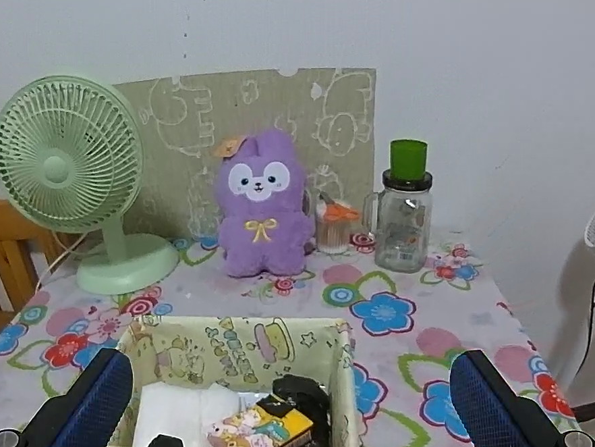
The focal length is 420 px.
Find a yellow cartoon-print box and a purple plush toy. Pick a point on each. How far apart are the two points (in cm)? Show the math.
Yellow cartoon-print box: pixel (183, 350), depth ~ 36.8 cm
Purple plush toy: pixel (265, 228), depth ~ 58.3 cm
Offset in the image plane ~ 13.4 cm
Depth offset = 58.3 - 36.8 = 21.5 cm
Total distance = sqrt(offset in the image plane**2 + depth offset**2) = sqrt(13.4**2 + 21.5**2) = 25.3 cm
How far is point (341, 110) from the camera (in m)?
0.638
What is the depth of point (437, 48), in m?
0.586
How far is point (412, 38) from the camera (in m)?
0.581
